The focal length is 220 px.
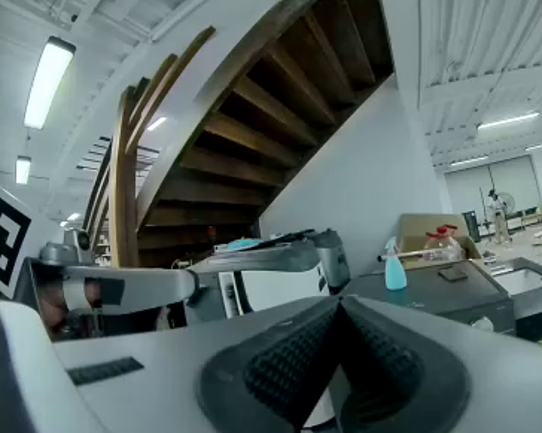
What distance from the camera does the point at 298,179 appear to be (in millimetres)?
2323

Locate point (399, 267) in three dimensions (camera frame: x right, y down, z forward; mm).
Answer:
(490, 216, 775)

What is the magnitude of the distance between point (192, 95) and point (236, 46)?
38.9cm

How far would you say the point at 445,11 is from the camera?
37.33 inches

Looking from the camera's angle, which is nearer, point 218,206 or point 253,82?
point 253,82

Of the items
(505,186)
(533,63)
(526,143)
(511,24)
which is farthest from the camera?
(505,186)

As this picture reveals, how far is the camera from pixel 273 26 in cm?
95.8

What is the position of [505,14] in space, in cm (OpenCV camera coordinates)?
(185.1, -175.1, 70.6)

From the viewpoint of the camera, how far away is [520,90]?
163.8cm

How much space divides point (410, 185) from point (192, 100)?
1927 millimetres

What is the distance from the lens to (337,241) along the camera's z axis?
1.786 metres

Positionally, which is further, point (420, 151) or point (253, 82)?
point (420, 151)

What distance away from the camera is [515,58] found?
3.736 feet

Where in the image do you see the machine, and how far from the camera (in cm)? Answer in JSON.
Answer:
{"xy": [444, 293], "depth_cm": 57.1}

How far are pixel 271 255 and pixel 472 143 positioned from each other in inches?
205.75

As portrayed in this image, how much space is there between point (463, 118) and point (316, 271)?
4158mm

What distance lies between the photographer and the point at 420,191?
5.860ft

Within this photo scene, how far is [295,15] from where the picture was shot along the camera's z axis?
903 mm
